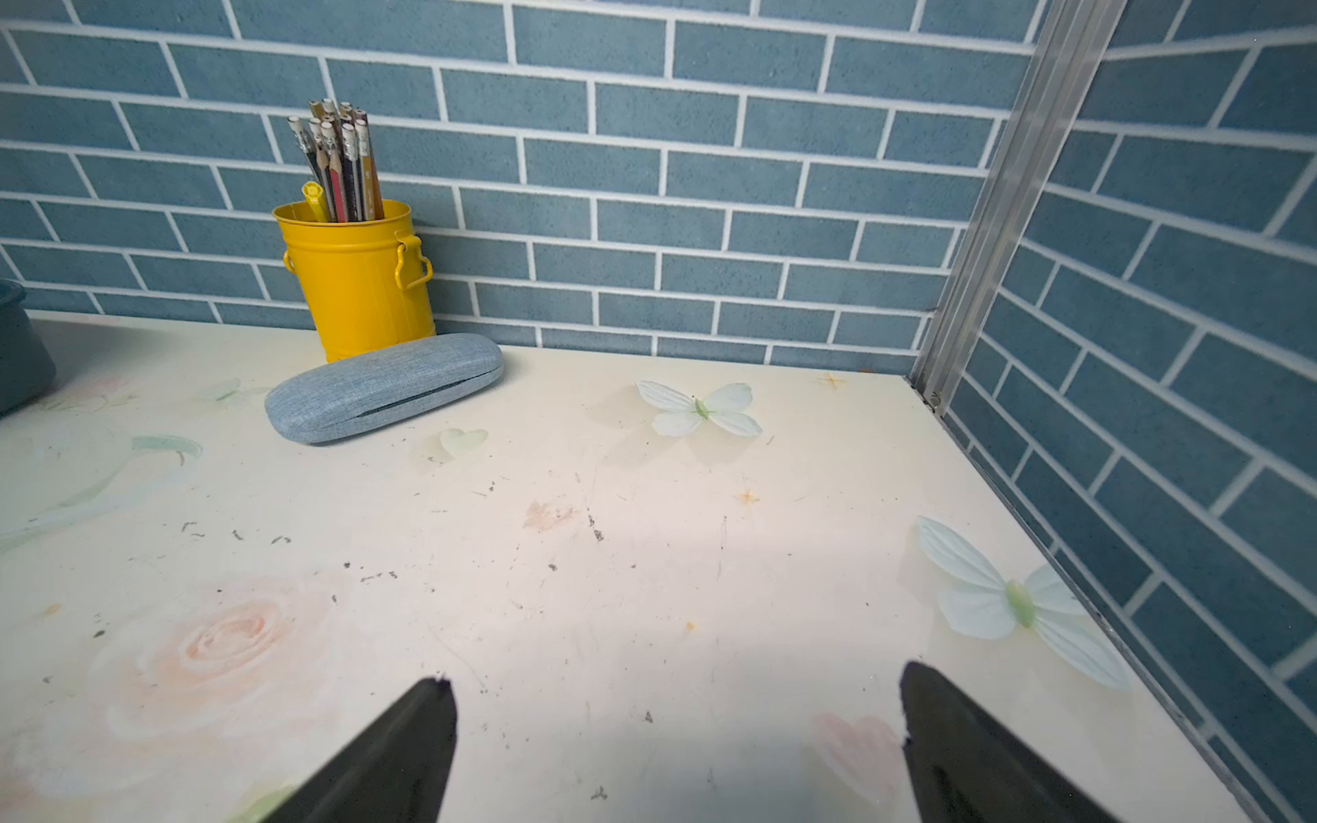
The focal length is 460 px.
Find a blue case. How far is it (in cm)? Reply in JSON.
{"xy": [363, 392], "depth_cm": 32.8}
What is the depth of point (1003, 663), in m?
0.237
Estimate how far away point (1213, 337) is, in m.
0.269
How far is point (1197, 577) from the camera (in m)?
0.269
